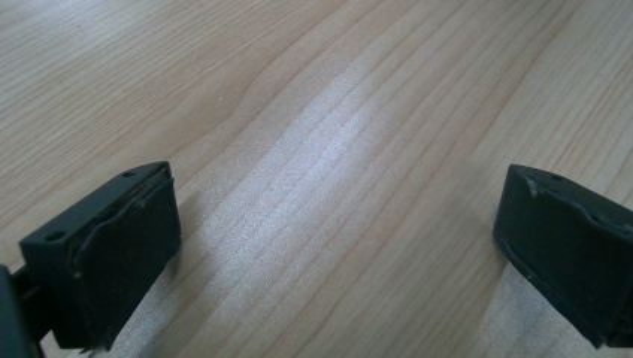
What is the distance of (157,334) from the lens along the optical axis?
3.31 inches

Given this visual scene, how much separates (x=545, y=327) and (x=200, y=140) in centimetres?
11.5

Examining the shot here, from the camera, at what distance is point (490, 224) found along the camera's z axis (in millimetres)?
98

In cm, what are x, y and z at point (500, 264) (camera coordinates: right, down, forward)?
(5.3, 2.5, 9.3)

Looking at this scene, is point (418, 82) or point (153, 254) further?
point (418, 82)

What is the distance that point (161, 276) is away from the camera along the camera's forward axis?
3.55 inches

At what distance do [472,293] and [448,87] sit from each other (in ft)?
0.233

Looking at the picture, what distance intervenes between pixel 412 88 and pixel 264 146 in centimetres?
5.7

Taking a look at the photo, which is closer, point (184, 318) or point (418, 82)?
point (184, 318)

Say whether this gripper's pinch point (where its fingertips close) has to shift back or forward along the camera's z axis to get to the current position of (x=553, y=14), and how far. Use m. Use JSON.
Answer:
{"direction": "forward", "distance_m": 0.020}

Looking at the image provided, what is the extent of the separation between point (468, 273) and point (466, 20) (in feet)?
0.332

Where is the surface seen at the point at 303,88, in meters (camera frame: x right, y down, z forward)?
(-0.005, -0.032, 0.115)

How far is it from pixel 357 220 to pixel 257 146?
0.040 m

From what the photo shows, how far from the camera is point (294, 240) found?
0.310 feet

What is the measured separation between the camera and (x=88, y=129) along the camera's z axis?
0.351 feet

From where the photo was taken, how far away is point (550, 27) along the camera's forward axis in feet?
0.427

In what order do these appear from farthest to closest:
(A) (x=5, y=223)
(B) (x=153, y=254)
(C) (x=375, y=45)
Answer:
(C) (x=375, y=45) > (A) (x=5, y=223) > (B) (x=153, y=254)

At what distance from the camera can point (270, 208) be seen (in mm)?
98

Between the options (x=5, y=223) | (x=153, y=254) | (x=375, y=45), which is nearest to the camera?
(x=153, y=254)

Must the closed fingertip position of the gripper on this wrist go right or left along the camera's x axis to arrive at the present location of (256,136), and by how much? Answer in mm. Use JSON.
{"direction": "left", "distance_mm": 30}

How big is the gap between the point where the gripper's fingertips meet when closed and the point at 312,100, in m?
0.037

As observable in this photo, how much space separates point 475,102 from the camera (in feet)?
0.378

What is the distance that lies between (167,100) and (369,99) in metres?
0.070

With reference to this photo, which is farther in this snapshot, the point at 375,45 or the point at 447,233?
the point at 375,45

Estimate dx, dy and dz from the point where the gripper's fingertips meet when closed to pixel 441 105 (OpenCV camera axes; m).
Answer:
(0.034, -0.034, 0.001)

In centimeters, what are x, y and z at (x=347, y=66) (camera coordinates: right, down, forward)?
(1.1, -4.2, 12.0)

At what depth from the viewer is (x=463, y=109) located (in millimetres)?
114
